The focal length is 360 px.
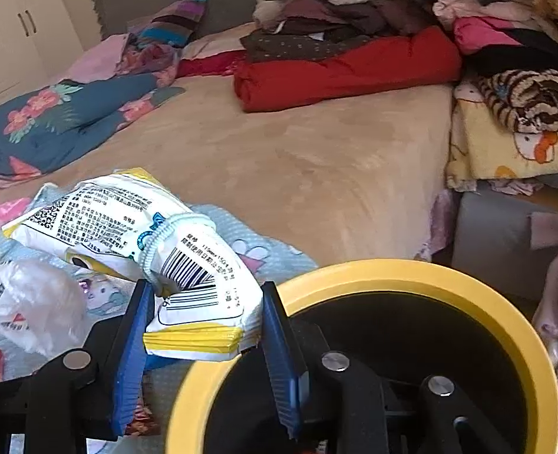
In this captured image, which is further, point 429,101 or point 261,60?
point 261,60

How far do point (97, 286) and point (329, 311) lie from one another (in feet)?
0.908

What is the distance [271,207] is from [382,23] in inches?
22.44

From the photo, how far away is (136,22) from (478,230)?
77.37 inches

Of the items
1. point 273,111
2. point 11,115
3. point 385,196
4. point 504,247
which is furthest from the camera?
point 11,115

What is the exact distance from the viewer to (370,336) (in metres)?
0.315

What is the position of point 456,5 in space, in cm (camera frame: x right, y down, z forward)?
(38.7, -42.6, 56.9)

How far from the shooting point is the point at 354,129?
59.6 centimetres

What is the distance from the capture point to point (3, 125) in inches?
34.16

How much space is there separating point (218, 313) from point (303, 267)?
0.290m

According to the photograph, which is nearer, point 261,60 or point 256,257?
point 256,257

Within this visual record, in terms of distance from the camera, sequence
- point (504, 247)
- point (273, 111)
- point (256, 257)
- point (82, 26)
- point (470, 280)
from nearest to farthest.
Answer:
point (470, 280), point (256, 257), point (504, 247), point (273, 111), point (82, 26)

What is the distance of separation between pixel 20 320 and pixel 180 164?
53.4 cm

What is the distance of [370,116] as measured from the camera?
617mm

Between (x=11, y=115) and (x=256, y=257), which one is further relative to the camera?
(x=11, y=115)

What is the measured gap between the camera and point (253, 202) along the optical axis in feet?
1.617

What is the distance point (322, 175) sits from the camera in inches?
19.82

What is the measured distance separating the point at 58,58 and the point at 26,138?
7.348 feet

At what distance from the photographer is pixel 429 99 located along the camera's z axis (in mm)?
671

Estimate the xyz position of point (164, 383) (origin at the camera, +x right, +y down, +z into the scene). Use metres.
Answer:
(-0.095, 0.140, 0.287)

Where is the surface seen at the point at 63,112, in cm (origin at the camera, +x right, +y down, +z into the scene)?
(-60.9, -33.0, 86.7)

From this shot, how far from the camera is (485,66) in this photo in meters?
0.603

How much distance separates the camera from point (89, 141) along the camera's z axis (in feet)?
2.956
